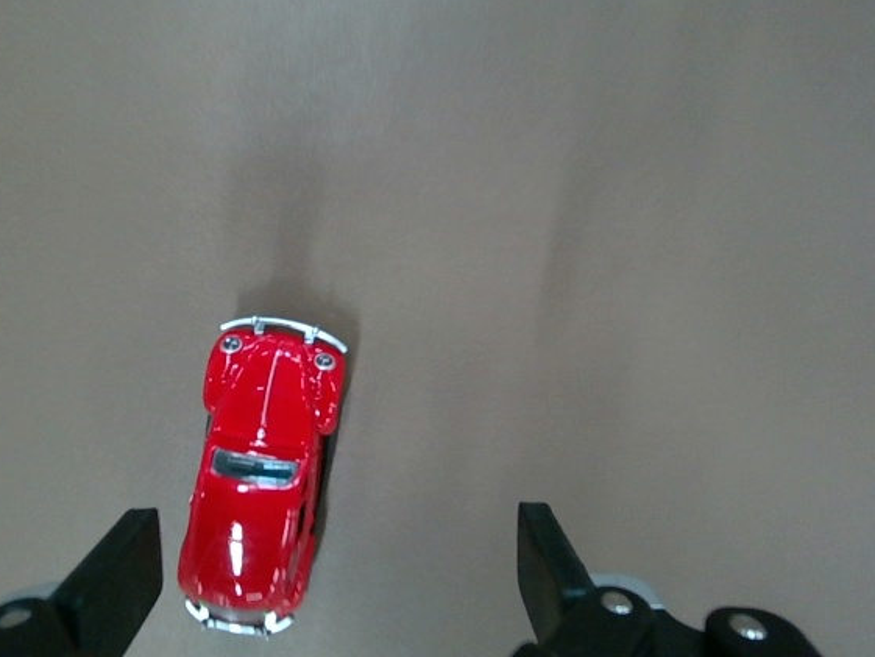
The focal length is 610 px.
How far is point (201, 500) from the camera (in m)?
0.187
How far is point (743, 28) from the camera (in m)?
0.198
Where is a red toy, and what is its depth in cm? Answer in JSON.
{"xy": [273, 384], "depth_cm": 18.9}
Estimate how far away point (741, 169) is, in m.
0.205
